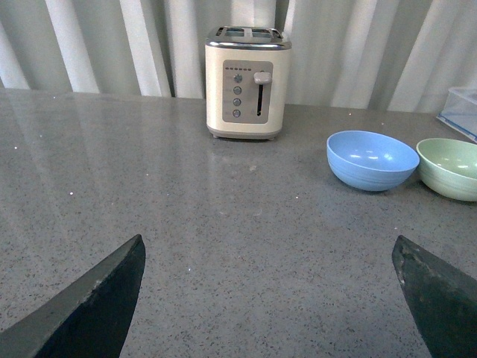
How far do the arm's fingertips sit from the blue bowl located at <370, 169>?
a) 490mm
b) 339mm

b) 339mm

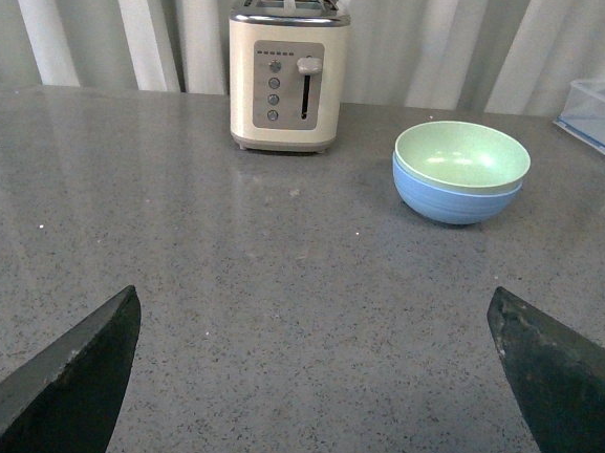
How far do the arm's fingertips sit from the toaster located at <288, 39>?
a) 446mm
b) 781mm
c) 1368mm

a) 446mm

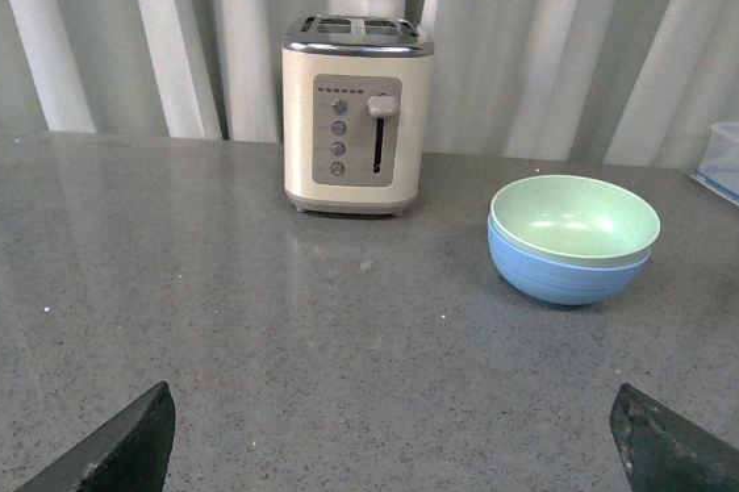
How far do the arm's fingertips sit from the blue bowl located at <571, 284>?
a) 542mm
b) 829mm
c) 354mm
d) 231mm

c) 354mm

